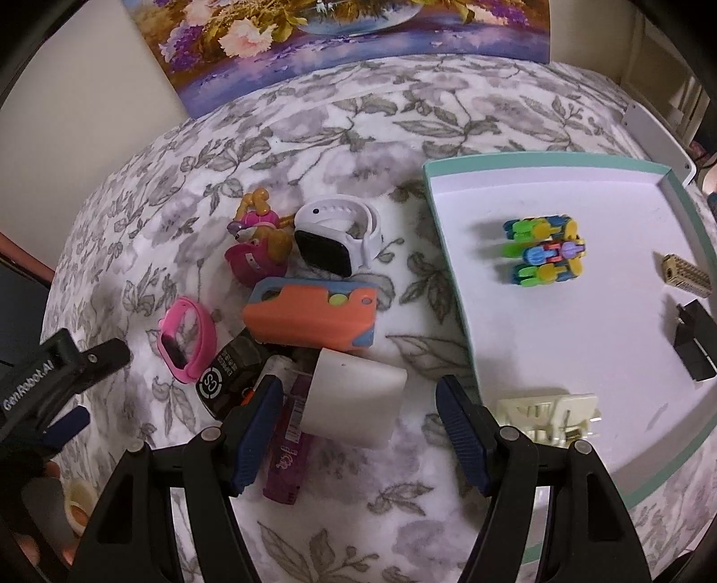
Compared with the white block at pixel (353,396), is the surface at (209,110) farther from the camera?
Yes

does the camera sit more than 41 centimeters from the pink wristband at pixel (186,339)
No

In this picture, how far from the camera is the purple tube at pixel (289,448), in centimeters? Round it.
13 centimeters

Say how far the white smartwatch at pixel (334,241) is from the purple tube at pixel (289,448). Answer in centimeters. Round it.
12 centimeters

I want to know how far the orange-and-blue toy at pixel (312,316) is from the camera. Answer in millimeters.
136 millimeters

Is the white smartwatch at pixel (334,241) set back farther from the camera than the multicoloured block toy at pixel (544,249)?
Yes

